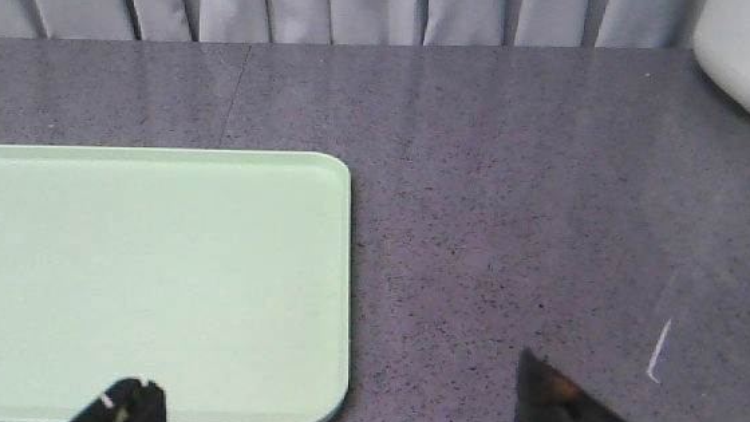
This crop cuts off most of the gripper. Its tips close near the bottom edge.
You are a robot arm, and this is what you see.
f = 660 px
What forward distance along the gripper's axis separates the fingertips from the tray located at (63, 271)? 29.7 centimeters forward.
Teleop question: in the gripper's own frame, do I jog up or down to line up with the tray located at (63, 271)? Move the gripper down.
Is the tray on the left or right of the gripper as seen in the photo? Looks like left.
